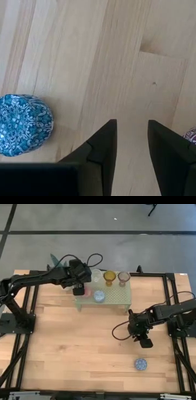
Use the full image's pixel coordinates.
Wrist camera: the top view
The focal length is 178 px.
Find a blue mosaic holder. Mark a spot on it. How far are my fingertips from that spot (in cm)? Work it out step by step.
Where the fingertips would meet: pixel (135, 128), depth ~ 10.9 cm
Blue mosaic holder: pixel (19, 125), depth ~ 16.3 cm
Forward = object depth - fingertip depth = 16.3 - 10.9 = 5.4 cm
Right of the fingertips ~ -10.2 cm
Down from the fingertips ~ 0.7 cm
Straight-line distance = sqrt(forward**2 + right**2 + down**2) = sqrt(5.4**2 + (-10.2)**2 + 0.7**2) = 11.6 cm
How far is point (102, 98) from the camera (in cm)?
17.6
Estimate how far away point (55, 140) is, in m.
0.188
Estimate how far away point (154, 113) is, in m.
0.161
